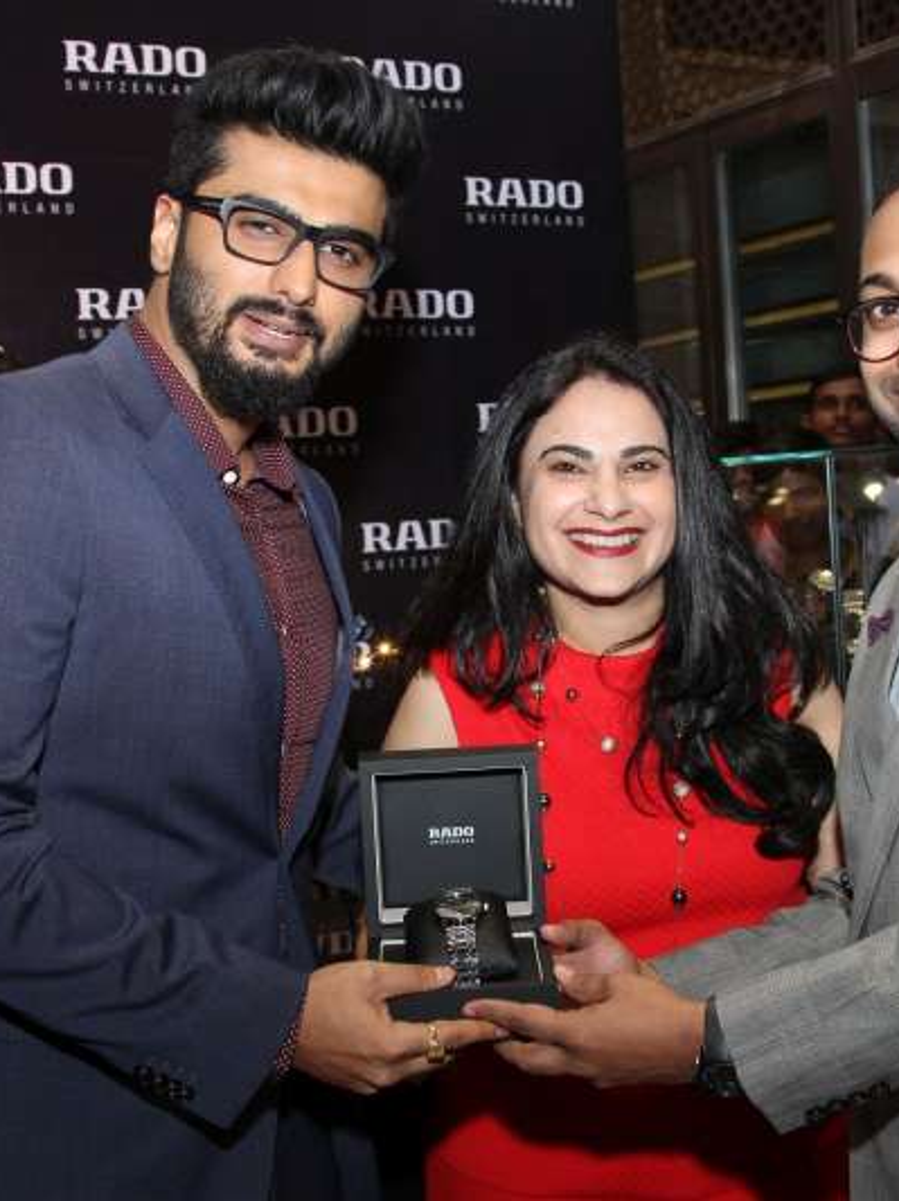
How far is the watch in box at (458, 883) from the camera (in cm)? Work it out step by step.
Edges: (454, 748), (454, 1018)
True size ~ 32.0 cm
Size in the image = 1018 - 748 = 270 px
Focal length ~ 1600 px
Distance = focal length * true size / size in the image = 1600 * 32.0 / 270 = 189.6 cm
